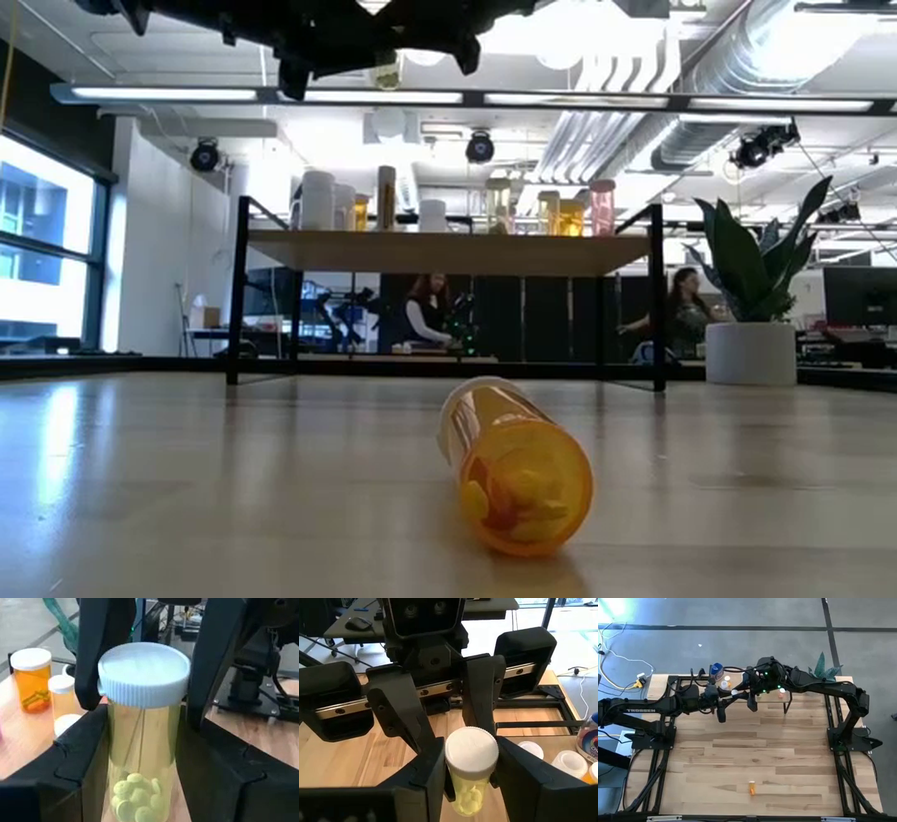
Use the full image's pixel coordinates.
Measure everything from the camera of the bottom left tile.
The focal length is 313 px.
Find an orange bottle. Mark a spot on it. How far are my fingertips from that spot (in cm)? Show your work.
Where the fingertips would meet: at (146, 720), depth ~ 11.0 cm
Orange bottle: at (32, 678), depth ~ 35.6 cm
Forward = object depth - fingertip depth = 35.6 - 11.0 = 24.6 cm
Right of the fingertips ~ -10.7 cm
Down from the fingertips ~ -0.5 cm
Distance = sqrt(forward**2 + right**2 + down**2) = sqrt(24.6**2 + (-10.7)**2 + (-0.5)**2) = 26.8 cm
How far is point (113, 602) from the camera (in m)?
0.111
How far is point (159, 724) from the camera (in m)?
0.092
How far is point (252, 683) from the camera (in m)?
0.614
